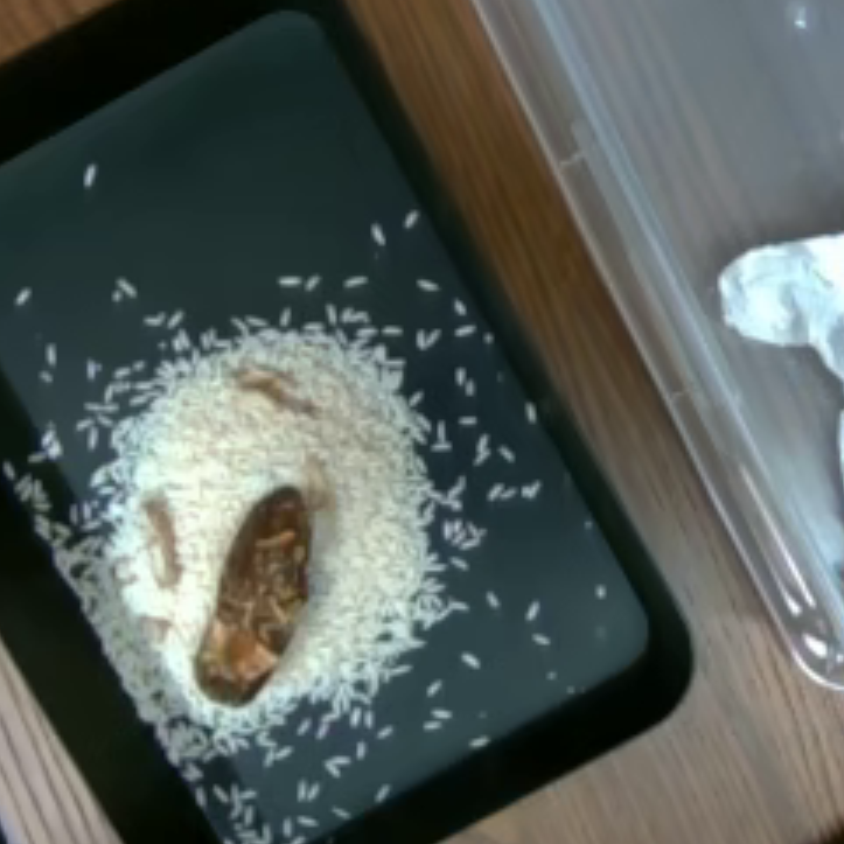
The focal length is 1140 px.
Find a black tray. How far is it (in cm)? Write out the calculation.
Position in the image: (204, 96)
Edges: (21, 58), (451, 833)
Size in pixels = √((451 − 21)² + (833 − 58)²) = 886 px
True size ≈ 28.2 cm
Depth = focal length × true size / size in pixels = 1140 × 28.2 / 886 = 36.3 cm
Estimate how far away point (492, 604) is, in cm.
38.6
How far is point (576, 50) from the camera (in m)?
0.365
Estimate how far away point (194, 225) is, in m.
0.371
